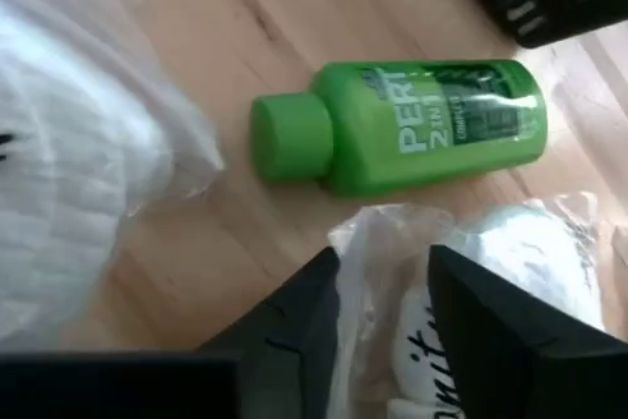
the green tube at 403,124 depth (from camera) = 0.11 meters
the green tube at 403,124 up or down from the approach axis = up
